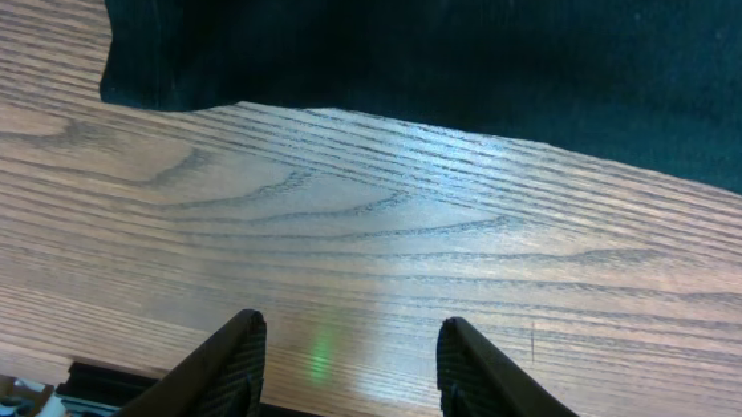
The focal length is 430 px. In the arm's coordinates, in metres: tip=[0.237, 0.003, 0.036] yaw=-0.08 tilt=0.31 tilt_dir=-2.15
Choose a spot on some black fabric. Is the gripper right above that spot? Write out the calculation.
Black fabric: pixel (590, 47)
Where the gripper would land: (375, 189)
Gap right in the picture: about 0.043 m
Gap up in the picture: about 0.051 m
Picture right, in the arm's axes = (cos(yaw), sin(yaw)) = (cos(-0.08), sin(-0.08)) = (0.997, -0.080)
Picture up, in the arm's axes = (-sin(yaw), cos(yaw)) = (0.080, 0.997)
Move = gap right * picture right + gap up * picture up = 0.043 * (0.997, -0.080) + 0.051 * (0.080, 0.997) = (0.047, 0.047) m
Target = tip + move = (0.237, 0.003) + (0.047, 0.047) = (0.284, 0.050) m
Length of the move = sqrt(0.047^2 + 0.047^2) = 0.066 m
Lined up (within 0.02 m)? 0.066 >= 0.02, so no
